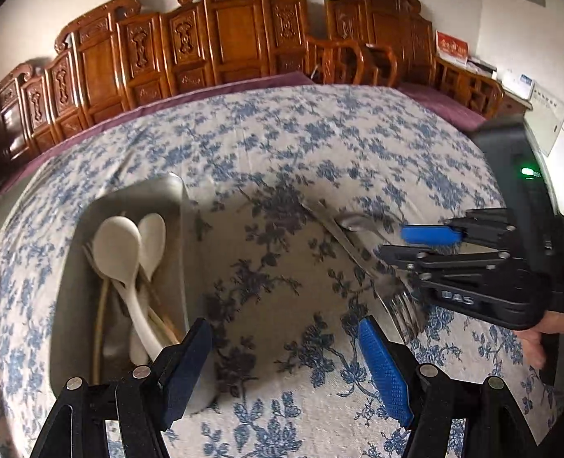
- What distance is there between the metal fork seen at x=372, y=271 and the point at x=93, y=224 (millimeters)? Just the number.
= 284
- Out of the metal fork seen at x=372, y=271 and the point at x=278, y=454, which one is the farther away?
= metal fork seen at x=372, y=271
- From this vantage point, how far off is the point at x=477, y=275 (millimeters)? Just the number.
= 109
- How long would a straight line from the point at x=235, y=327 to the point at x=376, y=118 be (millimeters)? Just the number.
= 454
